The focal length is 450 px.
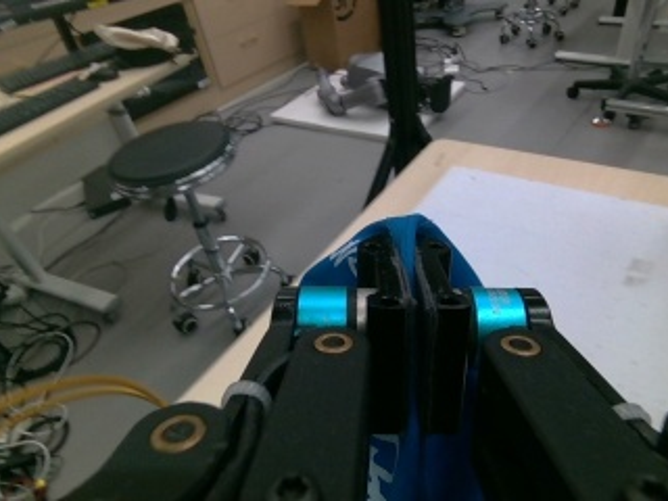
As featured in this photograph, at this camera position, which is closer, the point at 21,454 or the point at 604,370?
the point at 604,370

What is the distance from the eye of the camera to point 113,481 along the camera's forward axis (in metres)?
0.05

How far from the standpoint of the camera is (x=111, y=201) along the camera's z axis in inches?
82.02

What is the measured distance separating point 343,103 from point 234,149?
1.32m

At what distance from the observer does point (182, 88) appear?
267.0 cm

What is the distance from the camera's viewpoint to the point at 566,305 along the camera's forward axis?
0.48m

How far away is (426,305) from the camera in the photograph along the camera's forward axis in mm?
83

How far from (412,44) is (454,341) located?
1.49 metres

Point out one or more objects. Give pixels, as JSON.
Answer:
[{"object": "blue fabric", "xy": [406, 251]}]

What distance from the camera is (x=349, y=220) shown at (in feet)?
5.77

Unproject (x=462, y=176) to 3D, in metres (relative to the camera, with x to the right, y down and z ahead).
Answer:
(0.203, -0.117, 0.704)

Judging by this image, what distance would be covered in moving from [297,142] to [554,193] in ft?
5.92

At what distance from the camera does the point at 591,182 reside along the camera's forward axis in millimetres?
658

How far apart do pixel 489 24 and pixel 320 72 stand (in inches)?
60.45

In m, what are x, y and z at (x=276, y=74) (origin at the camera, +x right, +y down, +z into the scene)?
(-0.385, -1.200, 3.100)

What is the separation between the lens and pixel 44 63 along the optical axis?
1592 mm

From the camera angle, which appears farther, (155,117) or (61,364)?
(155,117)

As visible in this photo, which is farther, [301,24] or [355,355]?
[301,24]
